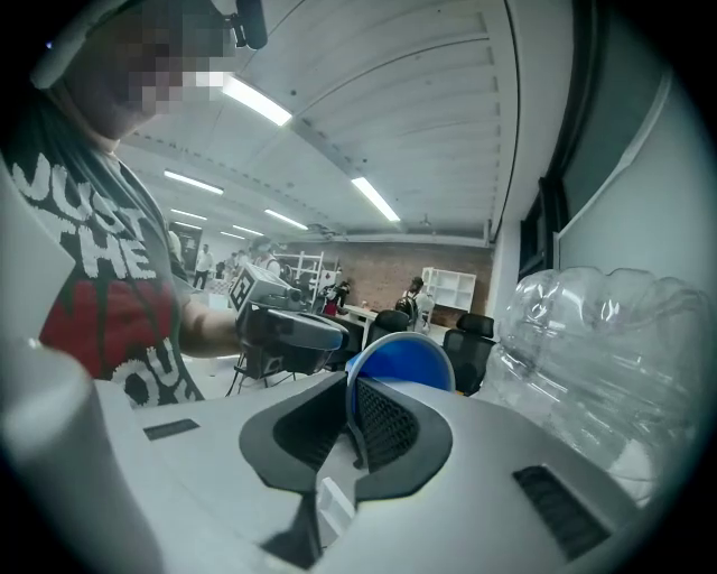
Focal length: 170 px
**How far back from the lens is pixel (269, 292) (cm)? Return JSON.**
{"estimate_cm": 23.8}

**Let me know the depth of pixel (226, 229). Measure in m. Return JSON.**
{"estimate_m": 4.451}

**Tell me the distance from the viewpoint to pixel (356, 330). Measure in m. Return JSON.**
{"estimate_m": 1.420}

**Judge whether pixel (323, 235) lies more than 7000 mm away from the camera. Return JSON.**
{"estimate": false}

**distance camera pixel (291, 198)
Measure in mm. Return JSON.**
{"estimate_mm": 3231}

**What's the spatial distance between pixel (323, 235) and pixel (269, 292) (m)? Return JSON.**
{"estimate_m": 4.588}

